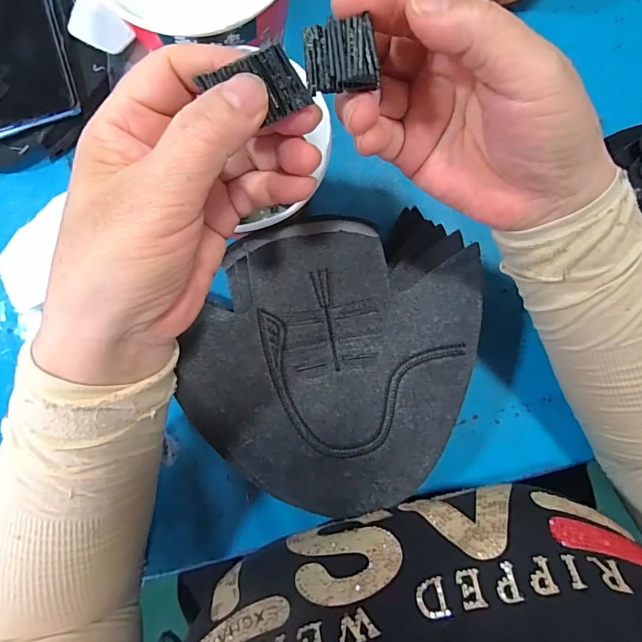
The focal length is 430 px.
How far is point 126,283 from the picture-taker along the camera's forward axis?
5.78 inches

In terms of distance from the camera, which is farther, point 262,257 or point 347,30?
point 262,257

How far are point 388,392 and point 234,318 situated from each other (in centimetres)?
10.3

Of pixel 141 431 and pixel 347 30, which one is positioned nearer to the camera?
pixel 347 30

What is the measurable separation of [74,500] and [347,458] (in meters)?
0.141

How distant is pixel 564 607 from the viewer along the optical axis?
20.1 cm

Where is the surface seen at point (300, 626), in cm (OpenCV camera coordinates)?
(-1.0, 13.1, 21.6)

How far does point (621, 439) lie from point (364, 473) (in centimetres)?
15.3

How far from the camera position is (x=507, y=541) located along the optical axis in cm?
22.4

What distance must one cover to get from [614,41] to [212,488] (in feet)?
1.569

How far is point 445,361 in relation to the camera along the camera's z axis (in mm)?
267

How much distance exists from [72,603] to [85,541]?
38 millimetres

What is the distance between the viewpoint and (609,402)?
258mm

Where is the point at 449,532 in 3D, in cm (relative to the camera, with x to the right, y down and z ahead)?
(6.4, 10.1, 23.6)

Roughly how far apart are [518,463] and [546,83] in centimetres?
27.5

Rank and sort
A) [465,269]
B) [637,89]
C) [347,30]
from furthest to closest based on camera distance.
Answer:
[637,89]
[465,269]
[347,30]

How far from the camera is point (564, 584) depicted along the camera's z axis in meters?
0.207

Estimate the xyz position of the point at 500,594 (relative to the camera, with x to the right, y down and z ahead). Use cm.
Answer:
(7.8, 11.6, 21.2)

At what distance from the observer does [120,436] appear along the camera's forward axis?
200 mm

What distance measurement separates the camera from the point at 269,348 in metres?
0.269

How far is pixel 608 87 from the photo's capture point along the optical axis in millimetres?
338

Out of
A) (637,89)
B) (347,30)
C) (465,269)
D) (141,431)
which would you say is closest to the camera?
(347,30)

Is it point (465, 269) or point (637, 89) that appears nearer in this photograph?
point (465, 269)
